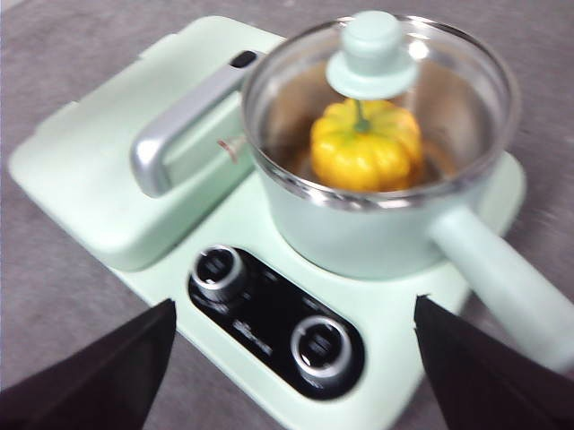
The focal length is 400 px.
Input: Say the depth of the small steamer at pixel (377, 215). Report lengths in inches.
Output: about 8.1 in
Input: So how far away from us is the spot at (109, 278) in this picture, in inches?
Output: about 14.0 in
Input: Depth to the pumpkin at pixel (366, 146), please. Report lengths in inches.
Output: about 10.7 in
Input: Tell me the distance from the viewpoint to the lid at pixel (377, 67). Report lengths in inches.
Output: about 8.2 in
